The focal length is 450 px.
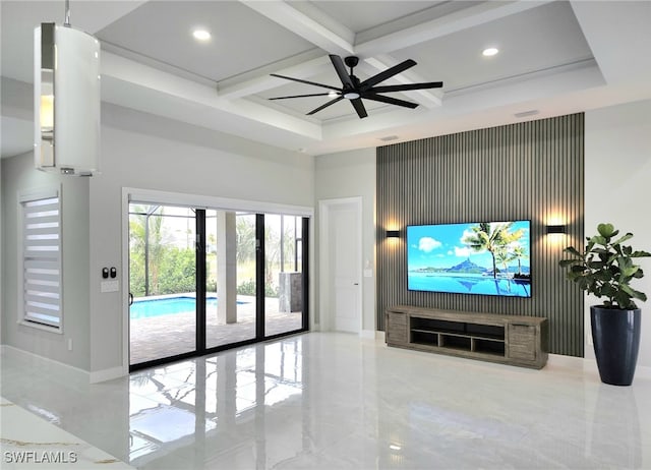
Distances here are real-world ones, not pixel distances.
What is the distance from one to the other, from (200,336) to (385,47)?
13.8 ft

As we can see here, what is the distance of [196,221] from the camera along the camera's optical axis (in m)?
5.92

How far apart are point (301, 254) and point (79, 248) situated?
352 cm

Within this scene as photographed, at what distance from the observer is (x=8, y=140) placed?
534cm

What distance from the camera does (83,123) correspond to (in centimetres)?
100

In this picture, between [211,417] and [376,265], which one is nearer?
[211,417]

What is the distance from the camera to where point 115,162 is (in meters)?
4.98

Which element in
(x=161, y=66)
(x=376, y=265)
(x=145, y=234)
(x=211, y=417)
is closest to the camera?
(x=211, y=417)

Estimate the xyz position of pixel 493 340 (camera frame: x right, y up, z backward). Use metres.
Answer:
(2.06, -1.29, -5.50)

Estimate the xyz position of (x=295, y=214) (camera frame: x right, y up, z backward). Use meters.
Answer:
(-0.49, 0.34, -7.32)

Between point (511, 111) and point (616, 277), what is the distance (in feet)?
7.06

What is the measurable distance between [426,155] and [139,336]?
4.56m

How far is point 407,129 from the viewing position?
6023 millimetres

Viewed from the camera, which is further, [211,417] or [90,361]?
[90,361]

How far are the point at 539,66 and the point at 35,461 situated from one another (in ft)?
16.7

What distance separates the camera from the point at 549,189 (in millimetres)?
5516

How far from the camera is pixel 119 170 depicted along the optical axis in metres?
5.02

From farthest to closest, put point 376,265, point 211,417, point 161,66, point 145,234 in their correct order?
point 376,265
point 145,234
point 161,66
point 211,417

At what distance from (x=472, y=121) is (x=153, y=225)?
4.17m

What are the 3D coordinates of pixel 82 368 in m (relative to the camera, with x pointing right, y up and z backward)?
(-2.67, -1.47, -4.93)

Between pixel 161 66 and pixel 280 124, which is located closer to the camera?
pixel 161 66

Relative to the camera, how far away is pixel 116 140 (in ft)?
16.4

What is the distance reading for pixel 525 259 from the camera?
5.58m
